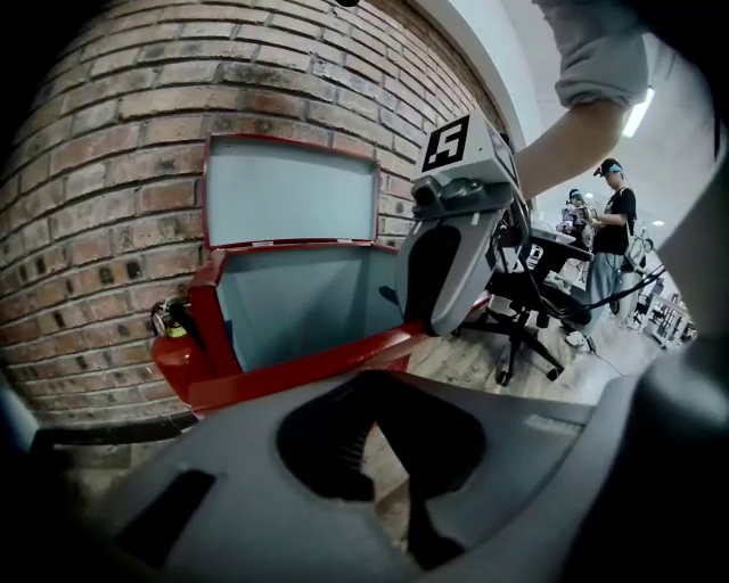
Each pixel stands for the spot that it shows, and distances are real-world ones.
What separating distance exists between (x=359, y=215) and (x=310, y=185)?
0.143 meters

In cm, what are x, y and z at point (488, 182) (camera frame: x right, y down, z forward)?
(9.6, -8.5, 10.7)

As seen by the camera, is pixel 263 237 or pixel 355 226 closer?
pixel 263 237

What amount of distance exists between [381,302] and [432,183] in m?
0.329

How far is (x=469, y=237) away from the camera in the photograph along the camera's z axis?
11.9 centimetres

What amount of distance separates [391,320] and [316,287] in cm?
19.6

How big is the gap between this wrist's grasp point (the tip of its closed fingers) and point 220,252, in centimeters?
27.9

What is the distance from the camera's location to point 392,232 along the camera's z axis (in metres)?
0.509

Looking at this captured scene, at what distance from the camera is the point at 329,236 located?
1.268 ft

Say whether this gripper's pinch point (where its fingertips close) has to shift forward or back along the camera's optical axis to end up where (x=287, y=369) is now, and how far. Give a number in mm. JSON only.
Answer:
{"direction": "back", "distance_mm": 39}

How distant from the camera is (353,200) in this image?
0.392m

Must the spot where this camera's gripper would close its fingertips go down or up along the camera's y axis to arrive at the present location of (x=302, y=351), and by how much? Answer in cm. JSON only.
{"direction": "down", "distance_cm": 10.7}

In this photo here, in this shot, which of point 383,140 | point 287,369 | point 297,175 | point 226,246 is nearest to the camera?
point 287,369

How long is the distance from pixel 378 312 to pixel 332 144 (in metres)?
0.420

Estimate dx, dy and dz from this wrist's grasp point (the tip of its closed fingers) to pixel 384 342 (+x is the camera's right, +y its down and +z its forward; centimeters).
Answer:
(0.2, -2.1, -0.9)

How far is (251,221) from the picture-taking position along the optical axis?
0.277 metres

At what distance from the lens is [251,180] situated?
24.7cm

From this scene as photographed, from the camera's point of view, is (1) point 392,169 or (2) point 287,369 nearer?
(2) point 287,369

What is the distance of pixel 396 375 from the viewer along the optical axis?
0.324 feet

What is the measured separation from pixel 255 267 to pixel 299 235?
113mm

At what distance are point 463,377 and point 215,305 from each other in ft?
2.838

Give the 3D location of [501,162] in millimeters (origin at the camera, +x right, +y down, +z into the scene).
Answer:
(96, -92, 87)

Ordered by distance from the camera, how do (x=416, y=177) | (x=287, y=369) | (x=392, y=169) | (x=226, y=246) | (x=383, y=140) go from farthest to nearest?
(x=392, y=169) → (x=383, y=140) → (x=226, y=246) → (x=416, y=177) → (x=287, y=369)

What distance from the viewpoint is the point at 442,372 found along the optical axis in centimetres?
68.8

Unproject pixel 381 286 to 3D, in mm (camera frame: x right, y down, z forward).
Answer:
(34, -8, 423)

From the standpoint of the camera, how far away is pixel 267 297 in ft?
1.031

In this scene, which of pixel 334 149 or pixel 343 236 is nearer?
pixel 334 149
